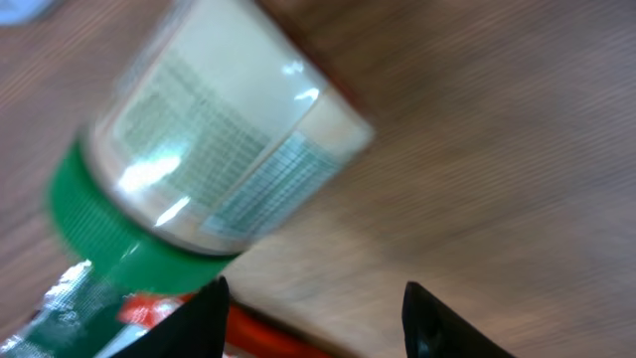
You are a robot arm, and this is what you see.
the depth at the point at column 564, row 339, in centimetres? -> Depth: 13.5 cm.
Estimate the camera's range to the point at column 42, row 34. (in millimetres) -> Somewhere near 155 mm.
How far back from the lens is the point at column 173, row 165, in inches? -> It's 3.4 in away.
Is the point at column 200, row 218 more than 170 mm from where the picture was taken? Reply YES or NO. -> NO
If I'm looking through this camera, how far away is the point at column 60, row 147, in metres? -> 0.165 m or so.
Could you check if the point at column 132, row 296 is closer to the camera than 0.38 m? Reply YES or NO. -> YES
